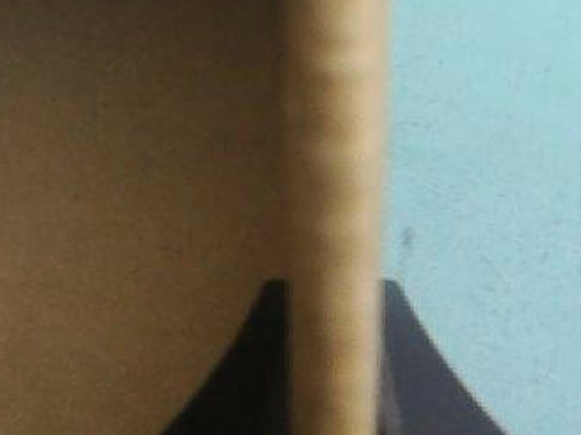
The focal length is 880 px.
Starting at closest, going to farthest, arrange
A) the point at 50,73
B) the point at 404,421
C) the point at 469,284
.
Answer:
the point at 404,421 → the point at 50,73 → the point at 469,284

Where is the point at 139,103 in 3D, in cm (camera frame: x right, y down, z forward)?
(-2.6, -2.0, 15.0)

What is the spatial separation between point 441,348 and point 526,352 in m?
0.041

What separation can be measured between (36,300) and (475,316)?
0.294 meters

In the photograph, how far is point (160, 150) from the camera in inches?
6.02

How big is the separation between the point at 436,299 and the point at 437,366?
335 mm

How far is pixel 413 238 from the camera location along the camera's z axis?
1.412 ft

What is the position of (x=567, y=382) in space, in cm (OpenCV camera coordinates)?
(12.9, 7.6, 41.9)

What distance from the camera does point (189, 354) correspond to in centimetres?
16.7

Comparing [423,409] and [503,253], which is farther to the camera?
[503,253]

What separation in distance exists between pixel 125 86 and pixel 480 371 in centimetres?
30.8

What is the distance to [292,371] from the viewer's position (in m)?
0.096

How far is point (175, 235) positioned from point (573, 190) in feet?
1.065

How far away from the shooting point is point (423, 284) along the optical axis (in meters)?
0.426

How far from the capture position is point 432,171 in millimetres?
438

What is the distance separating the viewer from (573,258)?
43.2cm

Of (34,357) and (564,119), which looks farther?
(564,119)

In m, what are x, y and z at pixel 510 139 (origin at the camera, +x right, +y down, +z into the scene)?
(0.112, -0.040, 0.443)

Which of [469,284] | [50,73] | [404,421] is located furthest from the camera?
[469,284]

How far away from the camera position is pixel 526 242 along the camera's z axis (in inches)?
17.03

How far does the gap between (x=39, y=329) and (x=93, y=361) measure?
1.1cm

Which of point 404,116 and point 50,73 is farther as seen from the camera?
point 404,116

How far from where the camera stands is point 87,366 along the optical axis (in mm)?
169
